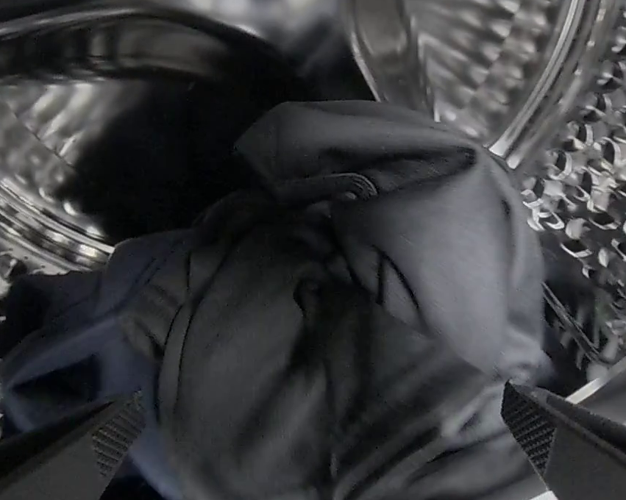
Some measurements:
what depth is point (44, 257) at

0.245 m

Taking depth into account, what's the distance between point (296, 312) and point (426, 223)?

0.051 m

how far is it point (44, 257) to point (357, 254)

0.242 m

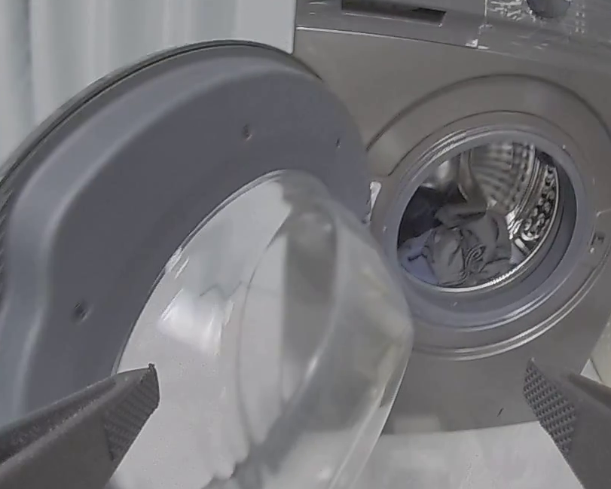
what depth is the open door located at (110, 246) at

0.160 m

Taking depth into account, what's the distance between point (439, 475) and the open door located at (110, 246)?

0.753 m

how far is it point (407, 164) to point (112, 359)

0.403 m

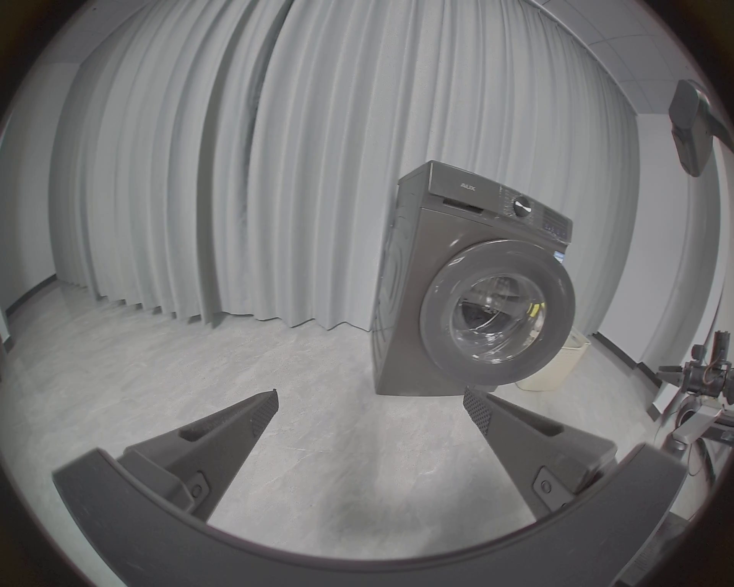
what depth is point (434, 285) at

0.522 m

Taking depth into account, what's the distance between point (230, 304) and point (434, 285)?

1.076 m

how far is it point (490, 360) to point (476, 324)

0.207 m

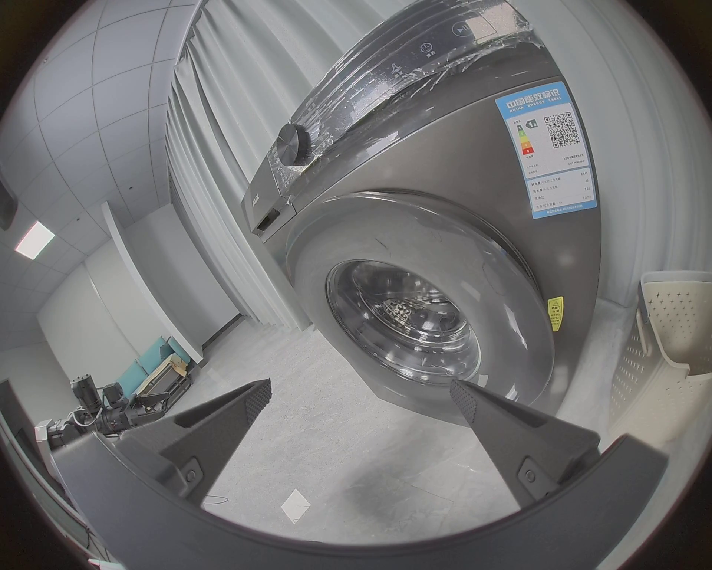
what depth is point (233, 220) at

1.172 m

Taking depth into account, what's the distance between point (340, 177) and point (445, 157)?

0.130 m

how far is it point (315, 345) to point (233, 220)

1.079 m

